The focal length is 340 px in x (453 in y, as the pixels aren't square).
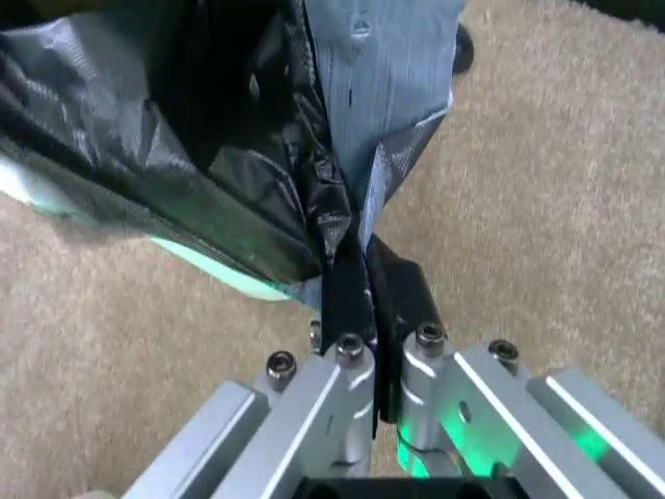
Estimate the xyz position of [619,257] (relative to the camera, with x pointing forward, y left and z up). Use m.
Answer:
(0.377, -0.330, -0.005)

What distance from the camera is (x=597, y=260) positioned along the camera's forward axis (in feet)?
1.241

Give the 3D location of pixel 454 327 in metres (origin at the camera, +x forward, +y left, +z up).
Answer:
(0.373, -0.140, -0.063)

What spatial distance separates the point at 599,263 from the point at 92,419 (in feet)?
1.940

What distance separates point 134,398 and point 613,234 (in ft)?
1.863

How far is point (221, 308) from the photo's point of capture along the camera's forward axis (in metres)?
0.399

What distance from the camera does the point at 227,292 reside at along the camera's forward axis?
402 mm

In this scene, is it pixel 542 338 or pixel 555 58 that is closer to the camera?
pixel 542 338

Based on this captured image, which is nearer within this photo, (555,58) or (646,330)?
(646,330)

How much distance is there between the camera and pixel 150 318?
403 mm

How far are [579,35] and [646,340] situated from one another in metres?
0.299

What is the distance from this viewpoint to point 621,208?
0.389m

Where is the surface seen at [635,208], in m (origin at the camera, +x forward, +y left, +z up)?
(0.388, -0.358, 0.038)

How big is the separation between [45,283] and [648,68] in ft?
2.600

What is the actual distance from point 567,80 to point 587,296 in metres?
0.213

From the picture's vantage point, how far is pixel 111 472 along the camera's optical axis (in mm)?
370

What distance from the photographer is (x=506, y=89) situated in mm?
435

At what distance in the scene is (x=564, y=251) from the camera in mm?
384

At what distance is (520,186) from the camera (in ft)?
1.327

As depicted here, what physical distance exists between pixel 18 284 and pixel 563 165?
0.689 m
